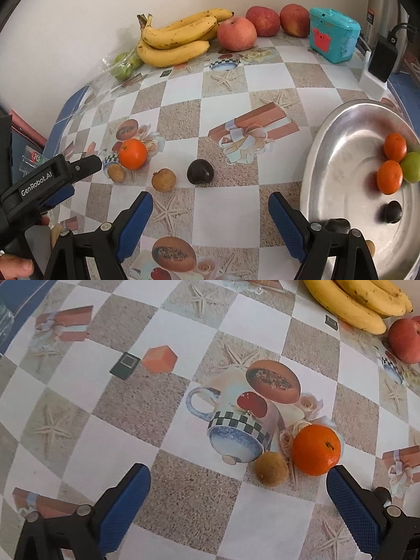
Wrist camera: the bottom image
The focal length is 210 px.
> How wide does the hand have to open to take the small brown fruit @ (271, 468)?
around 0.9 in
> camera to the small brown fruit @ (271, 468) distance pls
around 5.5 in
